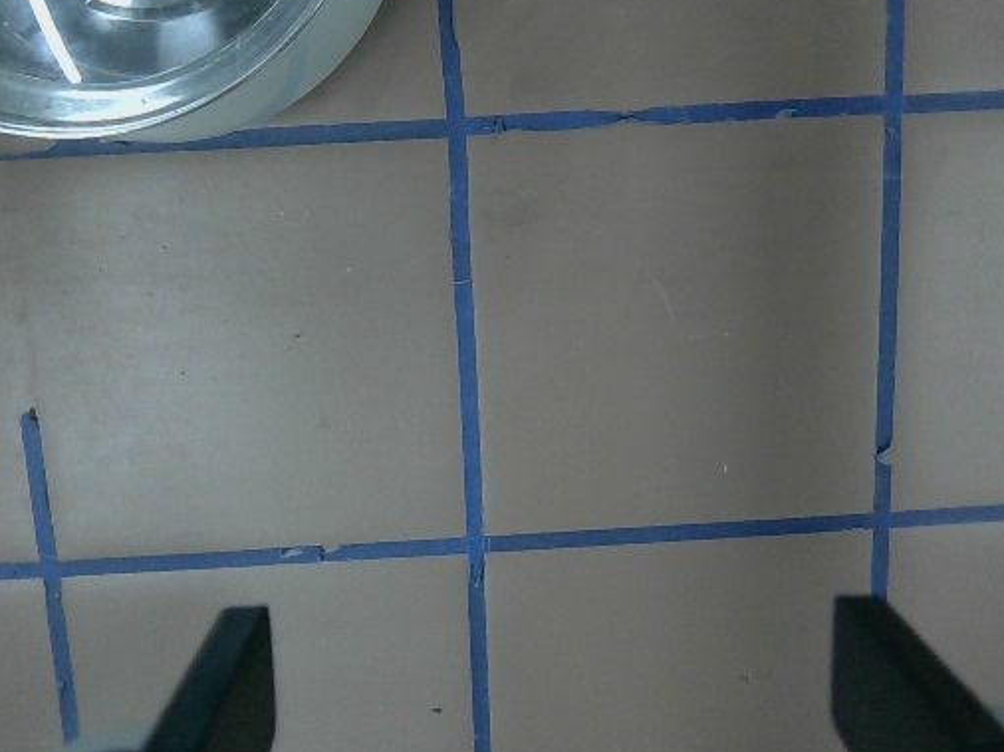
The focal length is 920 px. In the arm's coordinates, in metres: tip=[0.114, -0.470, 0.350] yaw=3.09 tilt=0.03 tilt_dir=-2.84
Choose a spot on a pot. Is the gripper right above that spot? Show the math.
Pot: pixel (316, 40)
Spot straight below the gripper: (486, 327)
Gap right in the picture: about -0.073 m
Gap up in the picture: about 0.140 m
Picture right, in the arm's axes = (cos(yaw), sin(yaw)) = (cos(3.09), sin(3.09)) = (-0.999, 0.052)
Picture up, in the arm's axes = (-sin(yaw), cos(yaw)) = (-0.052, -0.999)
Move = gap right * picture right + gap up * picture up = -0.073 * (-0.999, 0.052) + 0.140 * (-0.052, -0.999) = (0.066, -0.144) m
Goal = tip + move = (0.114, -0.470) + (0.066, -0.144) = (0.180, -0.614) m
Distance to move = sqrt(0.066^2 + (-0.144)^2) = 0.158 m
Lined up (within 0.02 m)? 0.158 >= 0.02, so no
